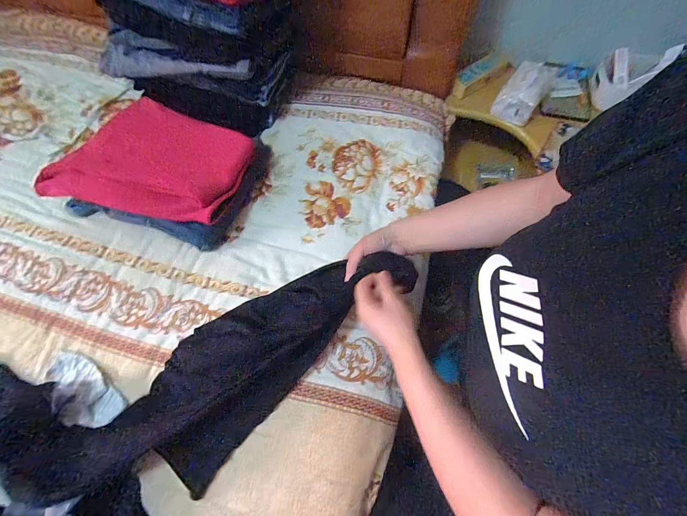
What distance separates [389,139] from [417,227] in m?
0.339

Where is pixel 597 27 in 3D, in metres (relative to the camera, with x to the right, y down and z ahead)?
(0.627, -0.567, 0.741)

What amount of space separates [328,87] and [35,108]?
2.408 ft

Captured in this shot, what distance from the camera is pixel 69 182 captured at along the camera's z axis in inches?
21.60

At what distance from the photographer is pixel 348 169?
0.658m

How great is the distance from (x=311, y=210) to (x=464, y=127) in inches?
20.28

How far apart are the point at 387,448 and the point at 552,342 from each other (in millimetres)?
369

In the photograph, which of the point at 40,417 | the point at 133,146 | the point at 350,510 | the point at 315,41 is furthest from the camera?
the point at 315,41

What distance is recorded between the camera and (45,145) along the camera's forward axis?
68.8 cm

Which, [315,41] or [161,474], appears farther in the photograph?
[315,41]

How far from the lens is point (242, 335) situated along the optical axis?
0.471 meters

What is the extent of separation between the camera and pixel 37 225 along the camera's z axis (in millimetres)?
607

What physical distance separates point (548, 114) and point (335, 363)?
81.1cm

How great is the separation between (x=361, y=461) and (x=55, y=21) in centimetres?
134.1

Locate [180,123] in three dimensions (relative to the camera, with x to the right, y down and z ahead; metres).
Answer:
(-0.338, -0.278, 0.623)

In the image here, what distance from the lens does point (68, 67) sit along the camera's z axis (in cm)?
80.0

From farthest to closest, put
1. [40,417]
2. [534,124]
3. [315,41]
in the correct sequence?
1. [534,124]
2. [315,41]
3. [40,417]

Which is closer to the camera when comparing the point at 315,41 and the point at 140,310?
the point at 140,310

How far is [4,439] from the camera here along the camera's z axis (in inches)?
17.98

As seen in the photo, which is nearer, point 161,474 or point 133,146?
point 161,474

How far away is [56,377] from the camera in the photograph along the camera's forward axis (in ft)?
1.633

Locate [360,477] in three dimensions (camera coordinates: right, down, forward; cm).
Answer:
(2.5, 32.8, 44.9)

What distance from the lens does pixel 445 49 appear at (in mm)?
739
